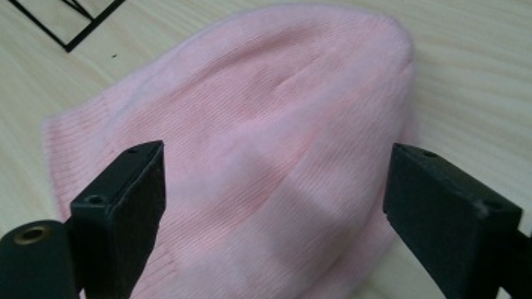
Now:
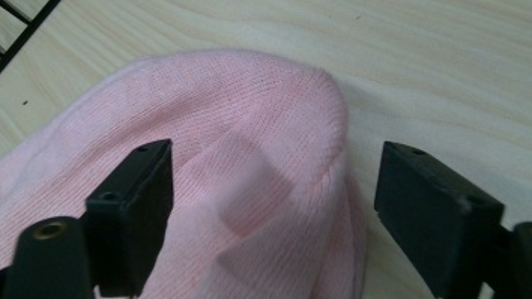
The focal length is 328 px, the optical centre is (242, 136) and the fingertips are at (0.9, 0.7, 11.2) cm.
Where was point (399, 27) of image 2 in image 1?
[434, 6]
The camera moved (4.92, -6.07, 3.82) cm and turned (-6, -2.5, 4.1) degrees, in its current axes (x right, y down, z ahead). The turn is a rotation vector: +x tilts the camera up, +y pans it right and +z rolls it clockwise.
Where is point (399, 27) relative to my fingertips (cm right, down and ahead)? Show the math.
Same point in image 1: (434, 6)
Lens distortion: small
Corrected for the turn = (434, 6) rotated by (6, 2.5, -4.1) degrees = (453, -55)
Parallax in y = -55 - 27 = -82 px
Pixels from centre = -55 - 136 = -191 px
Depth = (focal length × move down - pixels from centre × move ahead) / parallax = (328 × (-6.07) - (-191) × 3.82) / (-82) = (-1990.96 - (-729.62)) / (-82) = -1261.34 / (-82) = 15.4 cm
Right of the camera = (x - centre x) × depth / focal length = (399 - 242) × 15.4 / 328 = 7.4 cm
Down from the camera = (y - centre y) × depth / focal length = (27 - 136) × 15.4 / 328 = -5.1 cm
From the fingertips = (right, down, depth) - fingertips = (7.4, -5.1, 15.4) - (0.9, 0.7, 11.2) = (6.5, -5.8, 4.2) cm
Between the fingers? no
